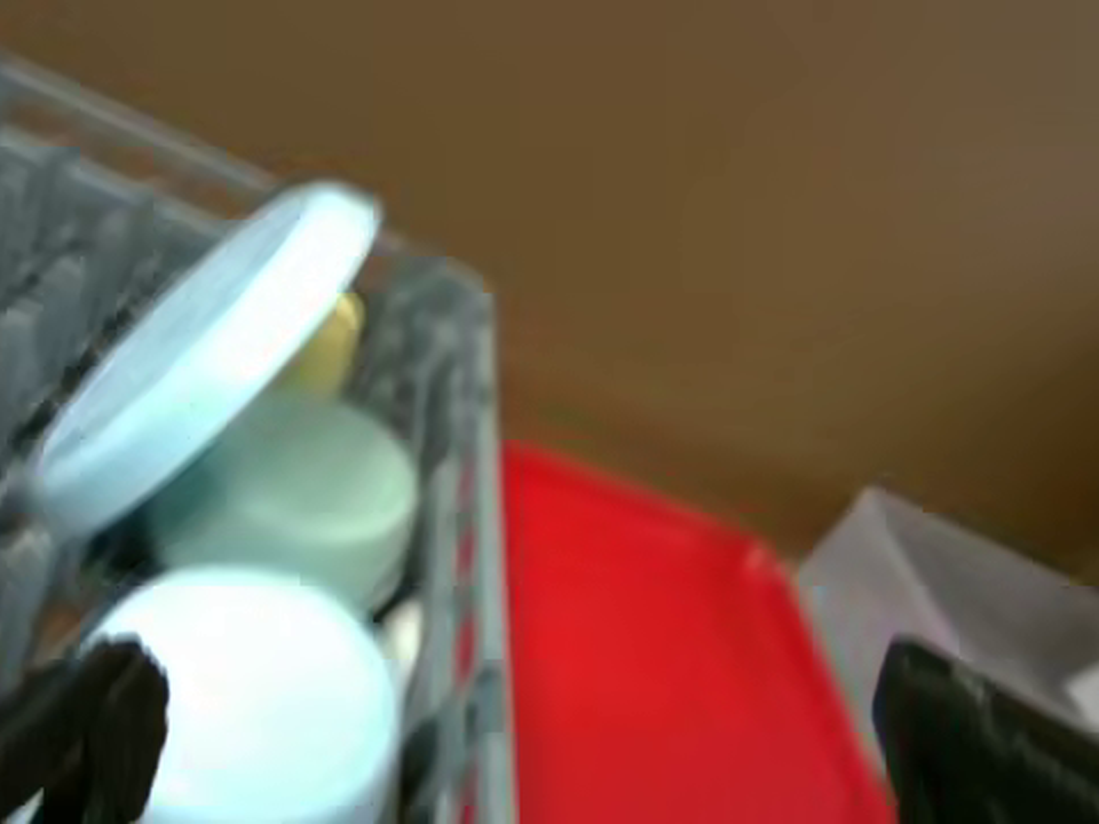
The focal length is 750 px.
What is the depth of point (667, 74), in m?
0.578
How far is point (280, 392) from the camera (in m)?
0.340
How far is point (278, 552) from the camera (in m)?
0.287
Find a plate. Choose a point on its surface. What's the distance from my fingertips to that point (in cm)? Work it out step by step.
Where the fingertips would meet: at (515, 678), depth ≈ 9.5 cm
Plate: at (211, 344), depth ≈ 23.8 cm
Forward = object depth - fingertip depth = 23.8 - 9.5 = 14.3 cm
Right of the fingertips ≈ -9.9 cm
Down from the fingertips ≈ -5.6 cm
Straight-line distance = √(forward² + right² + down²) = √(14.3² + (-9.9)² + (-5.6)²) = 18.3 cm
